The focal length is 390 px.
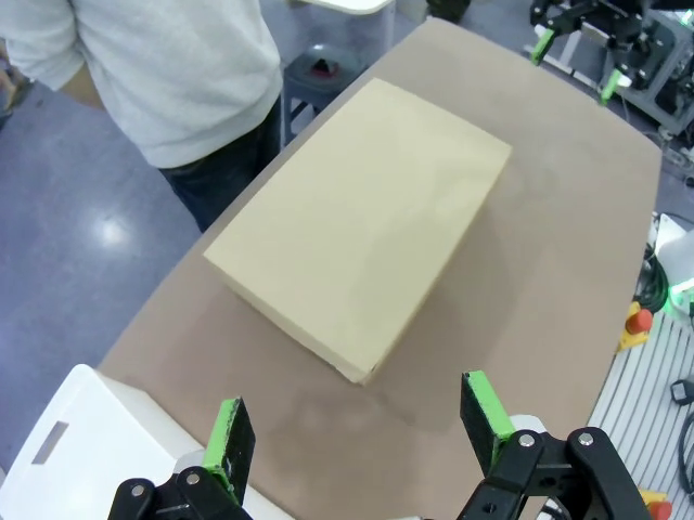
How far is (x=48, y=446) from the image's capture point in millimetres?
331

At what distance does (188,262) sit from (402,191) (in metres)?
0.315

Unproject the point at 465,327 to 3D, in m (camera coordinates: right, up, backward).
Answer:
(0.155, -0.080, -0.496)

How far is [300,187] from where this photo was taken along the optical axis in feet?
1.422

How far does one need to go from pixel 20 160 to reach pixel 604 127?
294.7 cm

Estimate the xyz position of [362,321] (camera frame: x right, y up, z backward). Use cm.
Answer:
(1.5, -5.2, -37.5)

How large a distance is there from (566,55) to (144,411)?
8.673 ft

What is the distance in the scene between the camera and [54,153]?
186.1 centimetres

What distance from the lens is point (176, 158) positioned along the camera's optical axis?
0.607m

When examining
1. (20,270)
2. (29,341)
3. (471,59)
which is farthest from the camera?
(20,270)

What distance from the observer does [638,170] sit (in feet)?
1.990

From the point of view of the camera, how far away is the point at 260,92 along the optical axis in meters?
0.616

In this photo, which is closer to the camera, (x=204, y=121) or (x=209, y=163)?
(x=204, y=121)

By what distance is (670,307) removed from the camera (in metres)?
0.610

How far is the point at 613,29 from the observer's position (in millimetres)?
274

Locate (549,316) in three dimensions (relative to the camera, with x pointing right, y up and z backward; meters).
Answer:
(0.283, -0.071, -0.500)

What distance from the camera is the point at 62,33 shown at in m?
0.333

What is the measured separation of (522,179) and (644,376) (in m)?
0.448

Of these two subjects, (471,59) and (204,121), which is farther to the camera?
(471,59)

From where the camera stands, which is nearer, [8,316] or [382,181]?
[382,181]

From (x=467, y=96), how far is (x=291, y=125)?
1.144m

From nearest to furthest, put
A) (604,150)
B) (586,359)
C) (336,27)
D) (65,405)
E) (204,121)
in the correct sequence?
(65,405), (586,359), (204,121), (604,150), (336,27)

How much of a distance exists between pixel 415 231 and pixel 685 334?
688 mm
